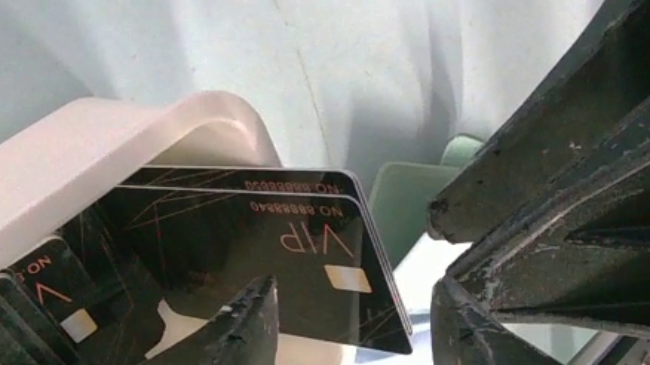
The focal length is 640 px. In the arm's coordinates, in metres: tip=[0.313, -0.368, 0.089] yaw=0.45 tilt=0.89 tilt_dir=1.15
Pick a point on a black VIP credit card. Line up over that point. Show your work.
Black VIP credit card: at (214, 239)
Where the gripper would land: (347, 290)
Gap right in the picture ≈ -0.013 m
Gap up in the picture ≈ 0.005 m
Picture right, in the arm's axes = (cos(yaw), sin(yaw)) = (cos(0.45), sin(0.45)) = (0.900, 0.435)
Picture up, in the arm's axes = (-sin(yaw), cos(yaw)) = (-0.435, 0.900)
Move = gap right * picture right + gap up * picture up = -0.013 * (0.900, 0.435) + 0.005 * (-0.435, 0.900) = (-0.014, -0.001) m
Target = tip + move = (0.313, -0.368) + (-0.014, -0.001) = (0.299, -0.369) m
Length of the move = sqrt((-0.014)^2 + (-0.001)^2) = 0.014 m
Lined up before the move (within 0.02 m)? 0.014 < 0.02, so yes
